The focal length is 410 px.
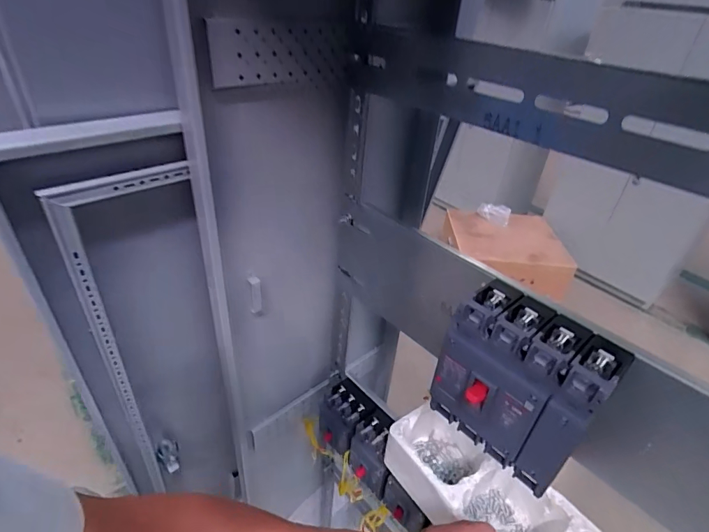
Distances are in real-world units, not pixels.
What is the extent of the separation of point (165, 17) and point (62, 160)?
0.151 metres

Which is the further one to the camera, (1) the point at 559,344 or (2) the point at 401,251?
(2) the point at 401,251

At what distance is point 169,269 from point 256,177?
18.6 centimetres

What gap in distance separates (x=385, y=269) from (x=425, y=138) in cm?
20.1

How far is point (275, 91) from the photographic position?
1.481ft

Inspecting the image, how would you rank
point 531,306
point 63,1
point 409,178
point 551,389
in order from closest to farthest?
point 551,389 → point 531,306 → point 63,1 → point 409,178

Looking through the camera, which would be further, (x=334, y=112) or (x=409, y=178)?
(x=409, y=178)

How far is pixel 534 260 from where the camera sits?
2.240 m

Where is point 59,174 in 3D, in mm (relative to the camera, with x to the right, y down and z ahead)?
(-260, -81, 361)

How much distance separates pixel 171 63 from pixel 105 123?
0.081 metres

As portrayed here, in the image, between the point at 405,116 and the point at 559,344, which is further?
the point at 405,116

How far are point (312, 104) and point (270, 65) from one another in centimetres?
8.7

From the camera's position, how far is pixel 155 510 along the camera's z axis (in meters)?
0.328

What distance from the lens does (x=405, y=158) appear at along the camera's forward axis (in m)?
0.641

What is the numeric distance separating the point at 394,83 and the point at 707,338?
101.19 inches

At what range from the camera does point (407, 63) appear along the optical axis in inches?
18.12

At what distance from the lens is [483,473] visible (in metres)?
0.536

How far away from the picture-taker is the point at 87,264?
435mm

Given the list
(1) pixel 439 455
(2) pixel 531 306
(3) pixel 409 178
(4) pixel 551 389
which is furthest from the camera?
(3) pixel 409 178

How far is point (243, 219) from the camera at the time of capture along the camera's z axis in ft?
2.243

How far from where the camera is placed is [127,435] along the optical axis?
2.219 feet

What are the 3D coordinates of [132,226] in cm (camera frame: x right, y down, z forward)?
(-24.1, -4.3, 44.6)

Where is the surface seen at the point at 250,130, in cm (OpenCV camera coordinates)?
(-12.6, -16.6, 50.0)
